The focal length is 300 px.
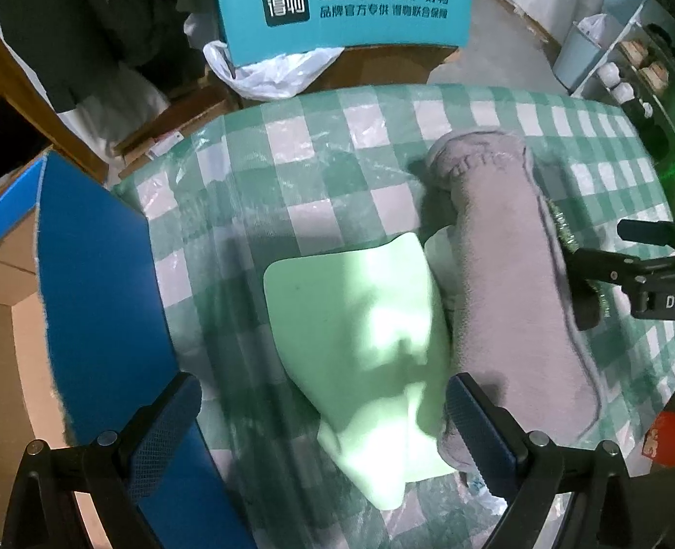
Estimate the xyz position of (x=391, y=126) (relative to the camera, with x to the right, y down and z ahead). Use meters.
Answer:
(0.053, -0.141, 0.258)

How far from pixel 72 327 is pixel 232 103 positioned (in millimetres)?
600

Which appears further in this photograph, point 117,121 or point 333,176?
point 117,121

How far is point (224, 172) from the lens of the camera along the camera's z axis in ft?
0.78

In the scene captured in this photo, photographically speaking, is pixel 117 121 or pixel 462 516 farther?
pixel 117 121

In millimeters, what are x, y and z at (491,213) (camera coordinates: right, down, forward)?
(91, -36, 158)

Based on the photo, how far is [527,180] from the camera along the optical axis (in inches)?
6.19

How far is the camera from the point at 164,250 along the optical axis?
231mm

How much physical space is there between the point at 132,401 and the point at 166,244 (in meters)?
0.15

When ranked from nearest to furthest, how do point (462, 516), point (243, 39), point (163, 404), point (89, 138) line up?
point (163, 404), point (462, 516), point (243, 39), point (89, 138)

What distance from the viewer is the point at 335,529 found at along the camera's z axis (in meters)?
0.18

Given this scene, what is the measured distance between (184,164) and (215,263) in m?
0.11

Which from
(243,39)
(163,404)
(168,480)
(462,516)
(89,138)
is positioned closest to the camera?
(163,404)

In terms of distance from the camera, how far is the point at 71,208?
4.77 inches

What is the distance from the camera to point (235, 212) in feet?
0.76

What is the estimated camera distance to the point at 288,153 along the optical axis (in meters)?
0.25

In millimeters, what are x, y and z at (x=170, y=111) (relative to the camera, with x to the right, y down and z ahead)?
(-372, -376, 529)

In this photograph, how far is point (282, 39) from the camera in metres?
0.33

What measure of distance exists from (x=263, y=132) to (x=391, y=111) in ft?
0.41

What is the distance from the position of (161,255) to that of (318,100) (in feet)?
0.69

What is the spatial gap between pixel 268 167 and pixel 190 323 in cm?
14.9

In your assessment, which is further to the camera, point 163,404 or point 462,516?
point 462,516

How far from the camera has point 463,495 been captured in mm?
191
